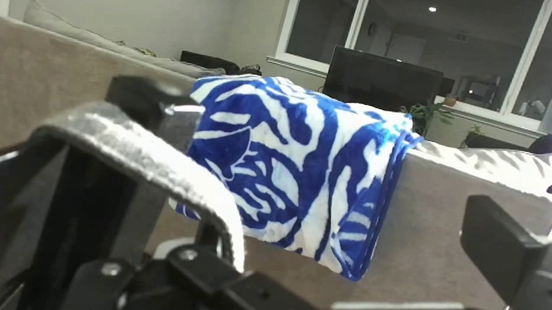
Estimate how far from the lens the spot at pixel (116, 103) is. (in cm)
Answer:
15.3 cm.
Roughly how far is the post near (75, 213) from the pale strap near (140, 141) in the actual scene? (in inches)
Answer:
1.5 in.
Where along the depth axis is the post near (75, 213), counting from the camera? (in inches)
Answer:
5.8 in.
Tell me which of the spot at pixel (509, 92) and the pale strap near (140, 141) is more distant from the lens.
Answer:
The spot at pixel (509, 92).
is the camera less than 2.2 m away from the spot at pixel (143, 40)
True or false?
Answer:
False.
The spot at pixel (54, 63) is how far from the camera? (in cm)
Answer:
153.1 cm.
